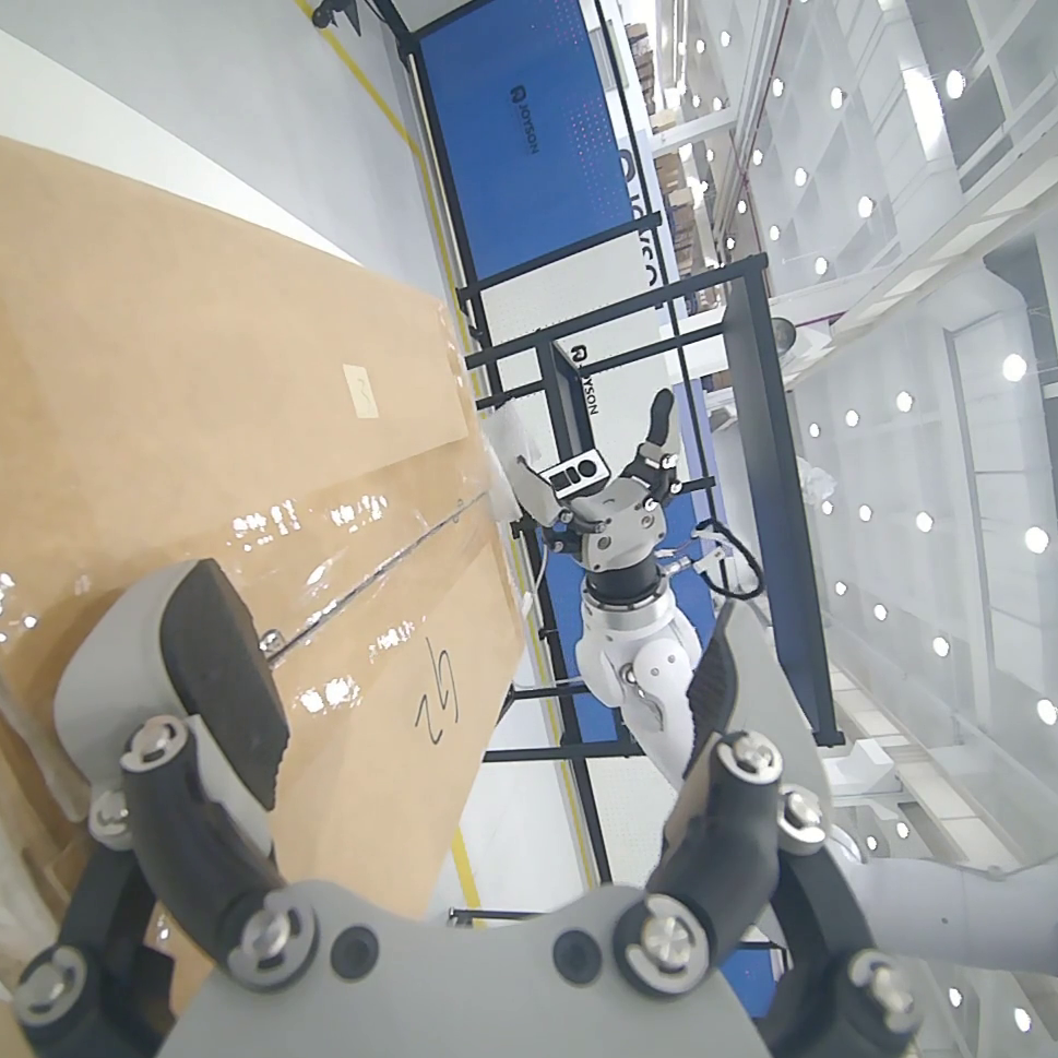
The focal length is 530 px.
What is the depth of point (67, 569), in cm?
10.6
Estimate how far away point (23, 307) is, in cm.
11.0
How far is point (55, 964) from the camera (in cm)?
6.3
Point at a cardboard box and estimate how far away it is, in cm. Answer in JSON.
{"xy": [63, 378], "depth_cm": 11.5}
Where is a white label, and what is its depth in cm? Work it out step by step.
Position in the image: (359, 382)
Opposite edges: (354, 365), (368, 418)
Size in pixels = sqrt((368 - 354)^2 + (418 - 365)^2) = 55 px
Actual size: about 2.5 cm
Distance = focal length * actual size / size in pixels = 530 * 2.5 / 55 = 24.1 cm
